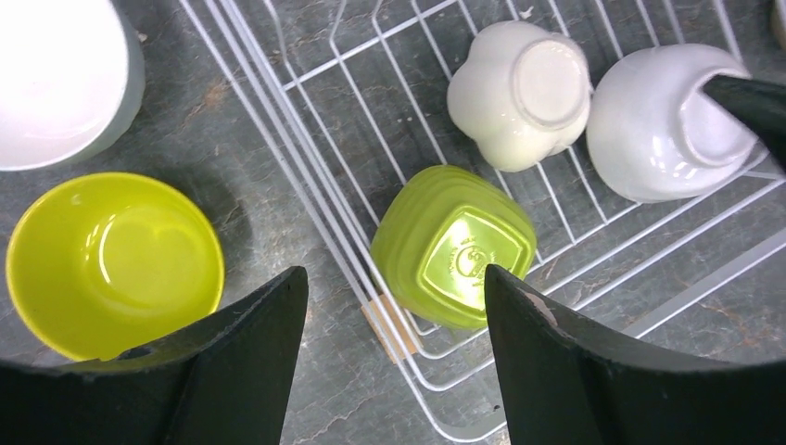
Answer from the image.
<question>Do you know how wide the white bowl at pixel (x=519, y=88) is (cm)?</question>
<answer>8.7</answer>
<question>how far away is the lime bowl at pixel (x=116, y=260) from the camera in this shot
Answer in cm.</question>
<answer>26.2</answer>
